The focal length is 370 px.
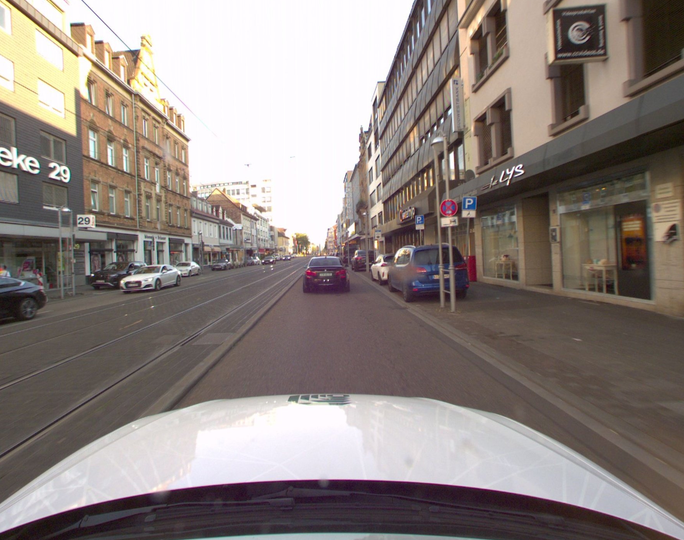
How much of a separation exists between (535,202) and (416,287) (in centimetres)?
517

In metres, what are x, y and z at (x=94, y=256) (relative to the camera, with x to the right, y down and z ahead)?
(-18.46, -0.98, 26.44)

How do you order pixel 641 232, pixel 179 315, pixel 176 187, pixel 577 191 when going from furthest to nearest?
pixel 176 187 > pixel 577 191 > pixel 179 315 > pixel 641 232

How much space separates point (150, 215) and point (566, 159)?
35037mm

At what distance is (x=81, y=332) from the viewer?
25.1 feet

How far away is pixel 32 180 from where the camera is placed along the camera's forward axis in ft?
65.0

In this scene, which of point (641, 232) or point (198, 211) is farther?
point (198, 211)

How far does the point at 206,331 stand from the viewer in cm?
743

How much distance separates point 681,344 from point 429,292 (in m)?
5.93

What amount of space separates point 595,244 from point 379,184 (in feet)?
113

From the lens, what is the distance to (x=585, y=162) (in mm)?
8332

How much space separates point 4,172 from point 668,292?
1044 inches

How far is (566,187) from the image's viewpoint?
12.0 meters

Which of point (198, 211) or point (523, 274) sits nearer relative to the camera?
point (523, 274)

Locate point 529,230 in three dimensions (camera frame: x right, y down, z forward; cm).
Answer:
(607, -131, 1276)

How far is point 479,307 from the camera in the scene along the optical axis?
978 cm

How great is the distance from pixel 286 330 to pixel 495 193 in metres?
8.49

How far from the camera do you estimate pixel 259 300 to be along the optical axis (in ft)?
39.8

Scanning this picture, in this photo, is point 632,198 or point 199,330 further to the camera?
point 632,198

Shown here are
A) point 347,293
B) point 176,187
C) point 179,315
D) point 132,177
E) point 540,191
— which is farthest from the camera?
point 176,187

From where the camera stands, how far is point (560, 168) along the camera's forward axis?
889 cm

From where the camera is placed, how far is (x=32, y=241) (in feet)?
64.7

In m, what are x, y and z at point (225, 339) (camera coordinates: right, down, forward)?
(-2.13, 1.23, 6.70)
